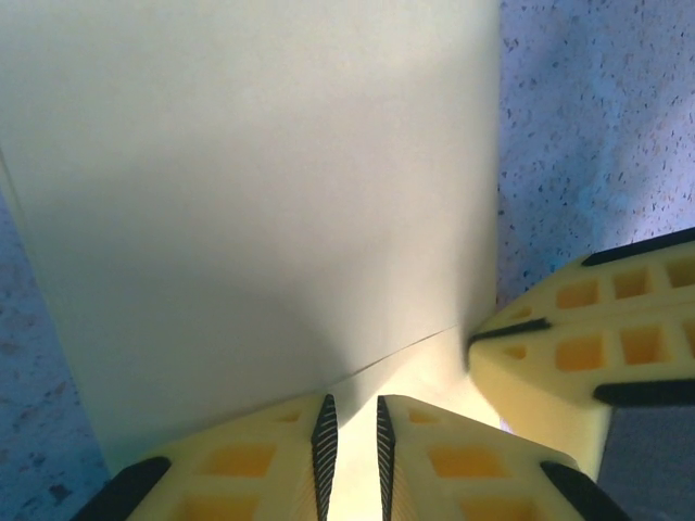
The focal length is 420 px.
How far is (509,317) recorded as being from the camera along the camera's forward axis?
11.3cm

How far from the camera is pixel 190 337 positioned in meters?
0.073

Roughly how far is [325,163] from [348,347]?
0.040 meters

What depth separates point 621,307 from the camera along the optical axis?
9.4 cm

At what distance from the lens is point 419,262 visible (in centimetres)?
10.1

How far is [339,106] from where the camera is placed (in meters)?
0.081

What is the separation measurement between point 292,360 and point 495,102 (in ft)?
0.263

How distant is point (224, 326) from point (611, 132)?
0.463ft

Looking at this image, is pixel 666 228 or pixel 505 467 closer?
pixel 505 467

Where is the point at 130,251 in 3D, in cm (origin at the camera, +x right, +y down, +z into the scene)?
(-3.4, -0.1, 6.6)

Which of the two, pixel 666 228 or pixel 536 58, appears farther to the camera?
pixel 666 228

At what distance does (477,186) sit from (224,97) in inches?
2.63

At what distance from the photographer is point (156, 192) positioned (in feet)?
0.217

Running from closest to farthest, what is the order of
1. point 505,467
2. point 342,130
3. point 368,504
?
1. point 505,467
2. point 342,130
3. point 368,504

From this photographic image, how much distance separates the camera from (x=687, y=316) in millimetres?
83

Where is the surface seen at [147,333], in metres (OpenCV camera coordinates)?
(-0.033, 0.012, 0.069)

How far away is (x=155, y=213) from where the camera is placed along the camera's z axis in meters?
0.067

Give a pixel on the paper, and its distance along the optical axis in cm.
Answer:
(272, 195), 7.7 cm
